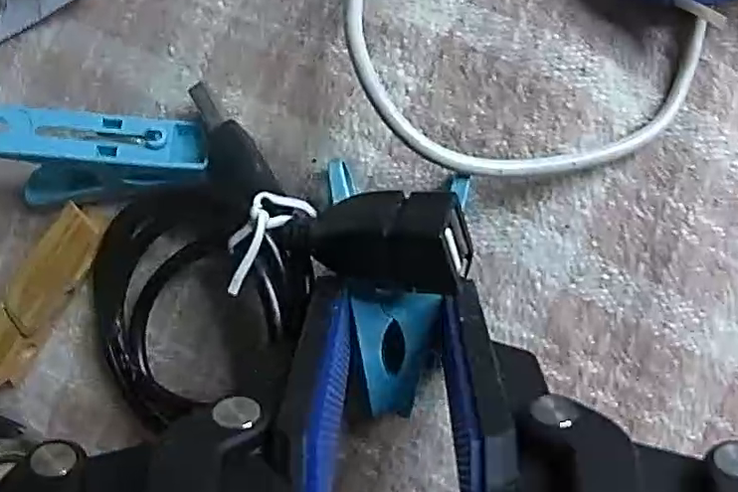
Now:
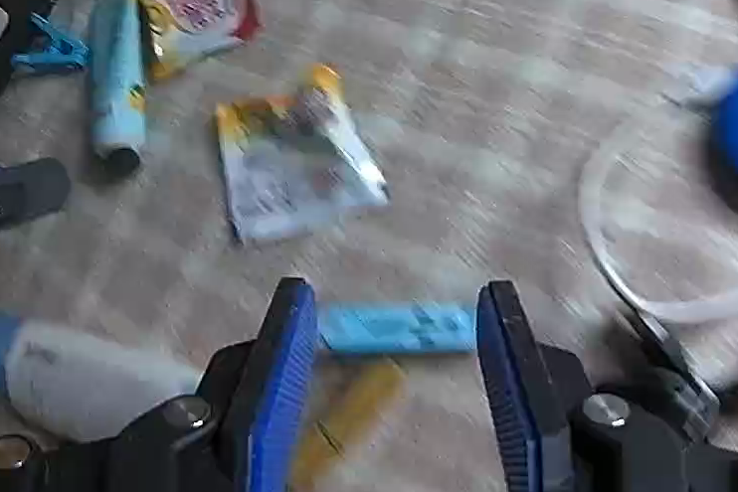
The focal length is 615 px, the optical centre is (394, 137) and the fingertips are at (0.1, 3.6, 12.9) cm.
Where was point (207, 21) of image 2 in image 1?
out of view
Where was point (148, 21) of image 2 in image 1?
out of view
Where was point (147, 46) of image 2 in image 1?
out of view
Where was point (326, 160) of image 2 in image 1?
out of view
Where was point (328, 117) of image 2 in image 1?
out of view
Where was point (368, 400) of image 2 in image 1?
[55, 261]
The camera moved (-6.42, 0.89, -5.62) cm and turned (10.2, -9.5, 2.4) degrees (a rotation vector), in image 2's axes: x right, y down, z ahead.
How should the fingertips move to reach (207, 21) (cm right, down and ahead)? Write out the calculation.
Same point in image 1: out of view, so can't triangulate
Estimated depth ≈ 26.5 cm
Right of the camera ≈ -8.4 cm
Down from the camera ≈ -5.2 cm
From the fingertips = (right, down, depth) - fingertips = (-8.4, -5.2, 26.5) - (0.1, 3.6, 12.9) = (-8.5, -8.8, 13.6) cm
Between the fingers? no
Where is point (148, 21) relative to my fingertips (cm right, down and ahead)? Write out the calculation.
Same point in image 1: out of view, so can't triangulate
Estimated depth ≈ 27.1 cm
Right of the camera ≈ -11.6 cm
Down from the camera ≈ -5.5 cm
From the fingertips = (right, down, depth) - fingertips = (-11.6, -5.5, 27.1) - (0.1, 3.6, 12.9) = (-11.7, -9.1, 14.2) cm
Between the fingers? no
